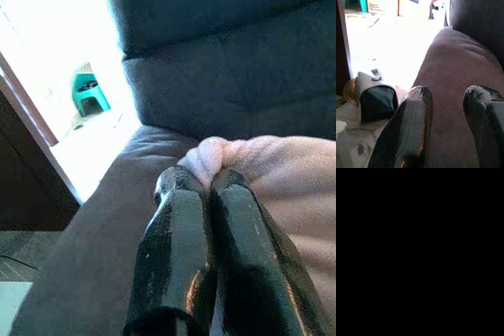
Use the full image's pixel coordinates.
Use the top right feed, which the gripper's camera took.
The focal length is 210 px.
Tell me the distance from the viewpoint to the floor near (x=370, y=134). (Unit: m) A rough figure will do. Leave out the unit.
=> 1.11
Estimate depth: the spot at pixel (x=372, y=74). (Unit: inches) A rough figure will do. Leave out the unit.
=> 43
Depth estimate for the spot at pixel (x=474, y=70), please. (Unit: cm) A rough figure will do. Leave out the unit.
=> 52
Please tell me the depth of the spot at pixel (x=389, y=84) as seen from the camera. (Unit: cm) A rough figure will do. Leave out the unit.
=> 105
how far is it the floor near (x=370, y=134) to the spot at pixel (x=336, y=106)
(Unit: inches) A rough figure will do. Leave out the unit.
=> 12
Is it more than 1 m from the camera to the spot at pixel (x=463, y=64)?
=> No
